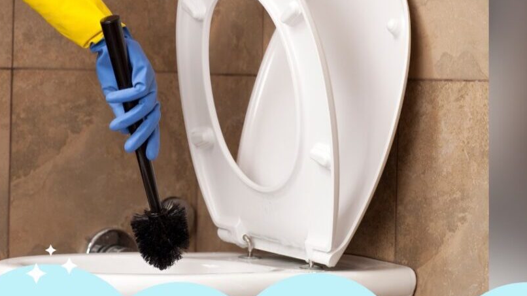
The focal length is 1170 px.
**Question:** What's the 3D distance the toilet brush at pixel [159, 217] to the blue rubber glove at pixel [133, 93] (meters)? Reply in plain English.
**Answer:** About 0.17 metres, straight-line.

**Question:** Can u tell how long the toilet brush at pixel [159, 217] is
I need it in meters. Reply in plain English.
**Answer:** That's around 0.34 metres.

